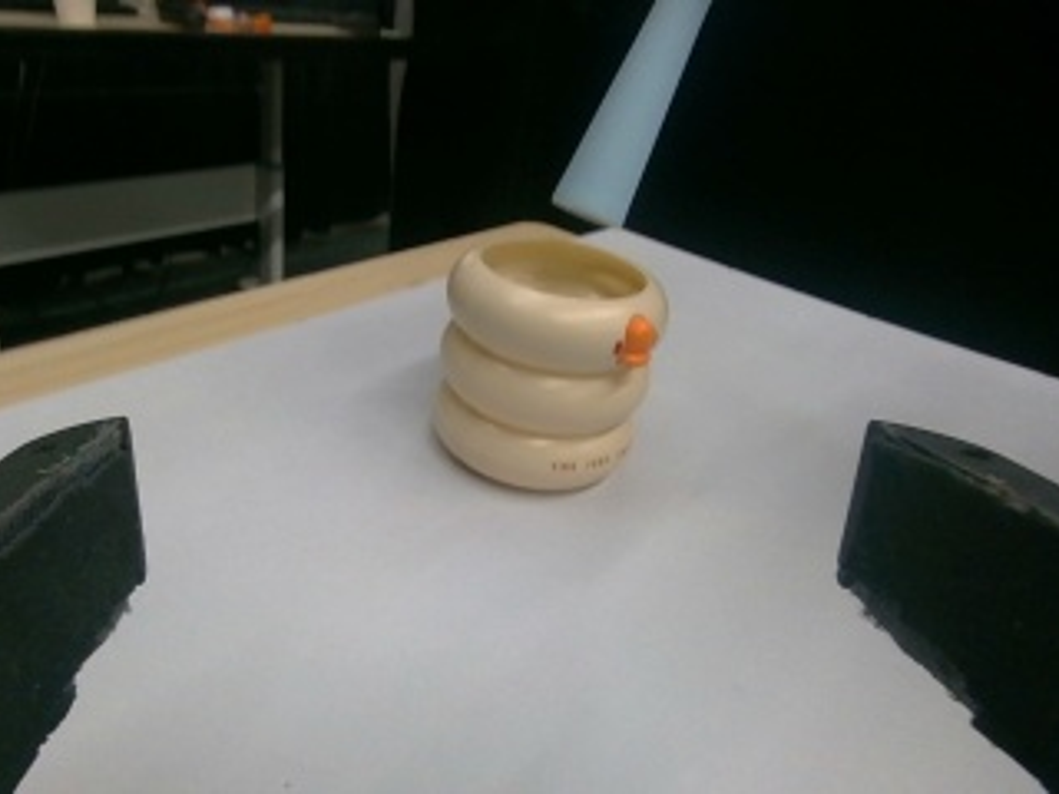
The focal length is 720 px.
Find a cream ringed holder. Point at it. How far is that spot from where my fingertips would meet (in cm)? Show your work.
Where the fingertips would meet: at (488, 444), depth ≈ 11.4 cm
Cream ringed holder: at (547, 296), depth ≈ 30.4 cm
Ahead = object depth - fingertip depth = 30.4 - 11.4 = 19.0 cm
Right of the fingertips ≈ 4.1 cm
Down from the fingertips ≈ -5.0 cm
Straight-line distance = √(ahead² + right² + down²) = √(19.0² + 4.1² + (-5.0)²) = 20.1 cm
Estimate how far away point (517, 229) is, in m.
0.754
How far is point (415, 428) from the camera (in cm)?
38.8
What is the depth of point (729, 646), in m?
0.281
